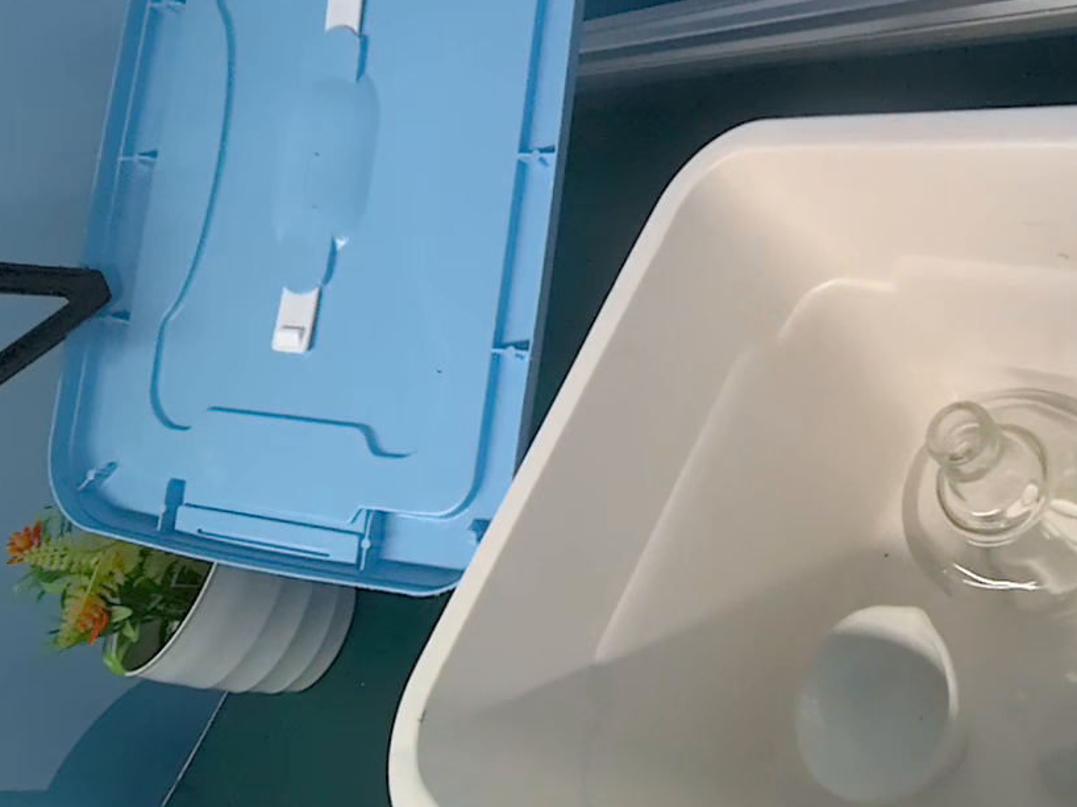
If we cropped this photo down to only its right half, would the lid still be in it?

no

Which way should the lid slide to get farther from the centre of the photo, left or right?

left

